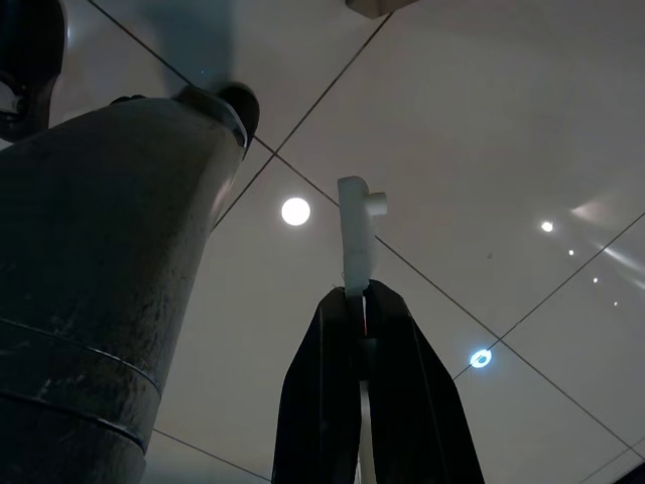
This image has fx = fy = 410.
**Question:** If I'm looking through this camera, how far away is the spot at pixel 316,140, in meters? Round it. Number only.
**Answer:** 0.60

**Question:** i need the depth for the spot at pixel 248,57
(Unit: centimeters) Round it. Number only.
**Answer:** 55

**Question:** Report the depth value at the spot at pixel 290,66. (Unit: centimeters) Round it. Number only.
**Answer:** 57

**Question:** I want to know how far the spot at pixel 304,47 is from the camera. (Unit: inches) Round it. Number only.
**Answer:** 22

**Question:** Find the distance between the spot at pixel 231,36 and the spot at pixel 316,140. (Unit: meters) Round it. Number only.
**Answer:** 0.18

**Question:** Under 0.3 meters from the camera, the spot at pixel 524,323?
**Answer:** No.

